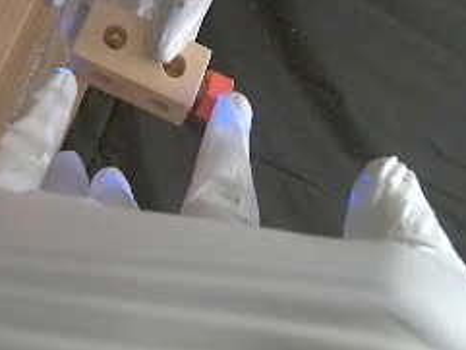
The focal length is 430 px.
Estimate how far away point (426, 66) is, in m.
0.868
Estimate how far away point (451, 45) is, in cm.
88.8
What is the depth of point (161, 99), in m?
0.217
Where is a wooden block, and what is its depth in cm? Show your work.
Pixel: (115, 64)
Endpoints: (79, 33), (199, 89)
Apparent size = √((199 - 79)² + (89 - 33)²) = 132 px
Physical size ≈ 6.5 cm
Depth = focal length × physical size / apparent size = 430 × 6.5 / 132 = 21.2 cm
